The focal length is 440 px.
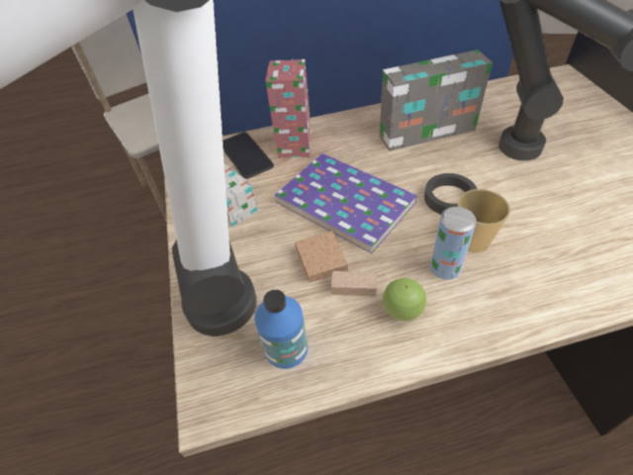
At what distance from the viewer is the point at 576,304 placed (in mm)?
719

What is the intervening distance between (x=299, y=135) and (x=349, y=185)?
16.6cm

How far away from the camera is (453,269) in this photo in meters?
0.74

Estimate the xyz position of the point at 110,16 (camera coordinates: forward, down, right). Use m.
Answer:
(0.373, -0.187, -0.175)

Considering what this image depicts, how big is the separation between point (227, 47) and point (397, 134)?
54.6 centimetres

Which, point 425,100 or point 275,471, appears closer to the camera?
point 425,100

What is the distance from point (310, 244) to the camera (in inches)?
31.84

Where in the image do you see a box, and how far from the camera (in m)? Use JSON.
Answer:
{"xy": [432, 99], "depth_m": 0.930}

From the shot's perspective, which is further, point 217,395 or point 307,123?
point 307,123

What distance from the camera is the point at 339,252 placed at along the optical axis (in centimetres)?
79.2

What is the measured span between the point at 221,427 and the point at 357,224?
42.0 centimetres

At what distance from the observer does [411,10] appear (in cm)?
124.0

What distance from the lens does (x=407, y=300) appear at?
0.68m

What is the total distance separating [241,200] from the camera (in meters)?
0.85

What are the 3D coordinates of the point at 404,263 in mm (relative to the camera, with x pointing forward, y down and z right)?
(794, 47, 158)

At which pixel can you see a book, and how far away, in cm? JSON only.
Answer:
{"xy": [346, 201], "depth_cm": 87.7}

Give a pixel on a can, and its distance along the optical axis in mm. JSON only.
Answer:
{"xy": [452, 242], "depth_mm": 687}

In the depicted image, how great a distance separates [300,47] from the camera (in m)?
1.23

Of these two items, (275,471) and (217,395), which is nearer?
(217,395)

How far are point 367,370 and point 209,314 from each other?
25.7 centimetres

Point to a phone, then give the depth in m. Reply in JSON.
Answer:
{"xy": [246, 155], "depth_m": 1.011}
